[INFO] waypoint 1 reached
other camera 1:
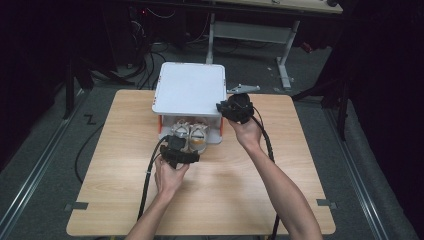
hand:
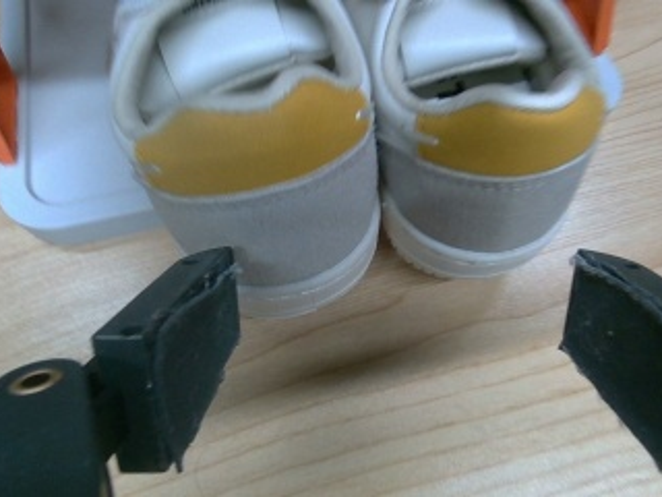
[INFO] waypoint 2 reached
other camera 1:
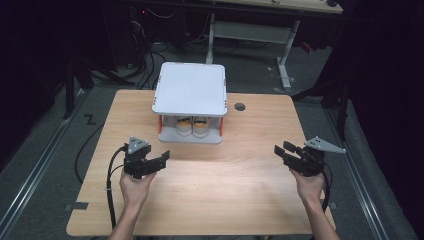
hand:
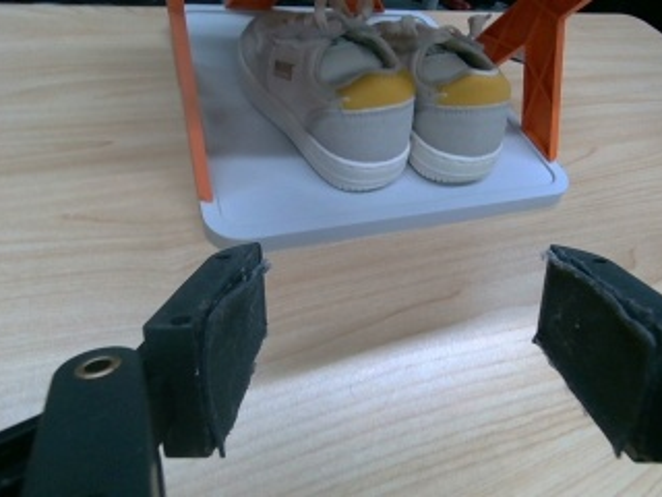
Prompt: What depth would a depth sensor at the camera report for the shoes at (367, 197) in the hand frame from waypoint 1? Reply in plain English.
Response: 11.1 centimeters or so.

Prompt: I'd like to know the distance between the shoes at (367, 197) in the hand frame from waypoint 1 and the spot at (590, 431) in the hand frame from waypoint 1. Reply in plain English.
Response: About 10.5 centimeters apart.

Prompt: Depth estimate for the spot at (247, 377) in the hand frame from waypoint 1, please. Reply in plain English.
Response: Estimated at 14.5 centimeters.

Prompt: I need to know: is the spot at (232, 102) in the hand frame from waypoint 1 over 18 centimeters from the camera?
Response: nope

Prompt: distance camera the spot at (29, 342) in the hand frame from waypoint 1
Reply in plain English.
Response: Estimated at 15.0 centimeters.

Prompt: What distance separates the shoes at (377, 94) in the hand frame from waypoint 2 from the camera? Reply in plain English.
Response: Maybe 23.1 centimeters.

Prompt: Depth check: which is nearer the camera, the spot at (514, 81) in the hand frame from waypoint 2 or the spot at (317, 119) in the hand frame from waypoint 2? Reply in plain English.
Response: The spot at (317, 119) in the hand frame from waypoint 2 is closer to the camera.

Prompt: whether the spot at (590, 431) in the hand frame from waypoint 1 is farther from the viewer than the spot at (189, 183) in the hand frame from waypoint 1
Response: yep

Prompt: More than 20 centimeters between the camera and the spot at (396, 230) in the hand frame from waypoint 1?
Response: nope

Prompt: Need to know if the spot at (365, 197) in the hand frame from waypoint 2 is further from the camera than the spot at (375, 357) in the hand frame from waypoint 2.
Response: yep

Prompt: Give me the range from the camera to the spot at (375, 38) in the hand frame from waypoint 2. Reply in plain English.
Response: Its depth is about 26.0 centimeters.

